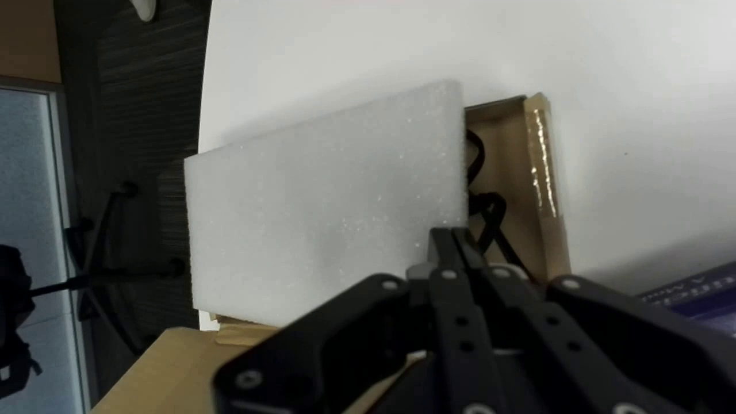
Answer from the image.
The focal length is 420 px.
white foam pixel ... 321,196
farther item, the surface at 435,101 vs the surface at 113,395 ... the surface at 113,395
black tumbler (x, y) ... not in this picture
